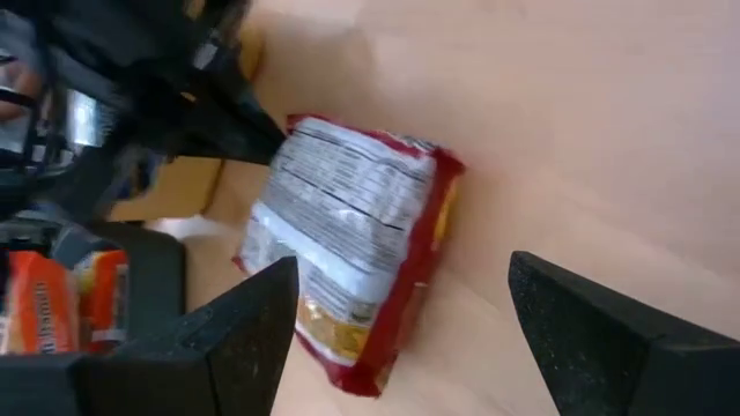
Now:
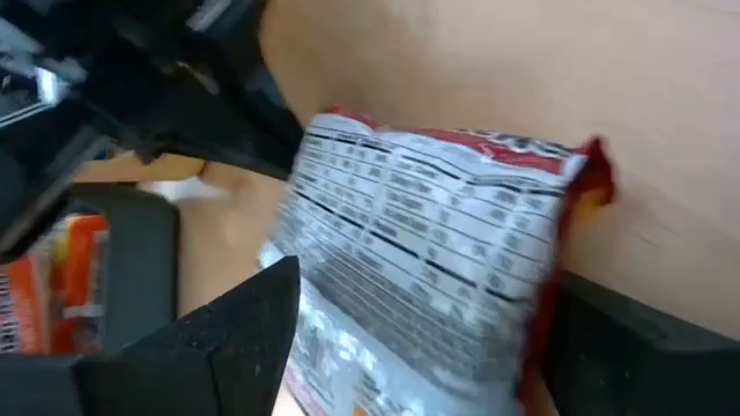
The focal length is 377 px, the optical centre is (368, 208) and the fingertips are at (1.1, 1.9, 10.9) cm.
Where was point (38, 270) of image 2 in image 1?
[72, 299]
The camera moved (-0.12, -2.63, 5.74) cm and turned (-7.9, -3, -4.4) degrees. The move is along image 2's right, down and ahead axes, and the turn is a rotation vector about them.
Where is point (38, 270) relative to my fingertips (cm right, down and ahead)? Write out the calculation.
Same point in image 1: (72, 299)
Lens distortion: small
Corrected for the turn = (72, 299) rotated by (7.9, 3, 4.4) degrees = (104, 222)
Disparity in x = 104 - 38 = 66 px
Pixels from centre = 104 - 368 = -264 px
Depth = (focal length * move right - pixels from centre * move ahead) / disparity = (377 * (-0.12) - (-264) * 5.74) / 66 = (-45.24 - (-1515.36)) / 66 = 1470.12 / 66 = 22.3 cm
Right of the camera: about -19.8 cm
Down from the camera: about 3.7 cm
From the fingertips = (right, down, depth) - fingertips = (-19.8, 3.7, 22.3) - (1.1, 1.9, 10.9) = (-20.9, 1.8, 11.4) cm
Between the fingers? no
